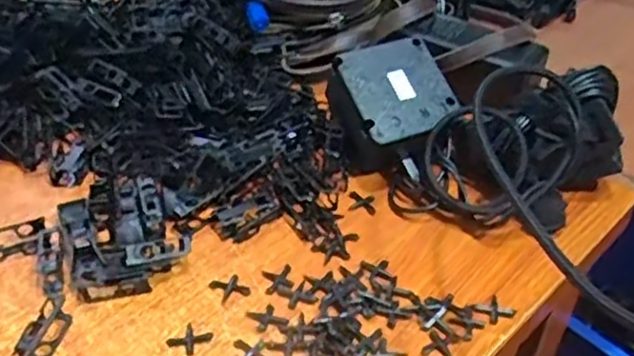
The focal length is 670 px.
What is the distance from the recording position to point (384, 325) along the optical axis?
37.7cm

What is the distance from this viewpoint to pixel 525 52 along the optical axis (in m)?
0.54

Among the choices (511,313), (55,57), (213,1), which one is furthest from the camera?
(213,1)

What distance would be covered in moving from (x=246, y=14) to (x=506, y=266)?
31.7 centimetres

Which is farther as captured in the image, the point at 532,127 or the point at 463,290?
the point at 532,127

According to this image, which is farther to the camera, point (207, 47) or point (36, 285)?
point (207, 47)

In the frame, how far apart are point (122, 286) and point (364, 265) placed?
144 mm

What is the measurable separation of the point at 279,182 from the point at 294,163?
0.02 m

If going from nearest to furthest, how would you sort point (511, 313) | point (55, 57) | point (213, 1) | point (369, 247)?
point (511, 313)
point (369, 247)
point (55, 57)
point (213, 1)

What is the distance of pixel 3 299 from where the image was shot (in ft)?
1.28

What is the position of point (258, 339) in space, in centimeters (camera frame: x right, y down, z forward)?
(-3.2, 8.9, 36.8)

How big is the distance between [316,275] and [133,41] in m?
0.25

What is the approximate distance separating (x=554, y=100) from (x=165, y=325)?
0.920 feet

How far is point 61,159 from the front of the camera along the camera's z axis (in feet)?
1.57

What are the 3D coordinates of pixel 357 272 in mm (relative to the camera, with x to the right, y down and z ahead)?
(25, 58, 408)

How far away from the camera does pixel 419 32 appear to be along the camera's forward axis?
0.56 m

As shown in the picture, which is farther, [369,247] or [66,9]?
[66,9]

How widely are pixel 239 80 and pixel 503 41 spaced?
206 mm

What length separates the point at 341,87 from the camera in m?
0.47

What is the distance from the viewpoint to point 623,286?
105.1cm

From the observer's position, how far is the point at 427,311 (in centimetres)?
38.5

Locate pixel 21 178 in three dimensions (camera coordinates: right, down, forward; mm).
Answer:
(-207, 0, 475)

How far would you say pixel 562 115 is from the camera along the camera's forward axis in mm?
432
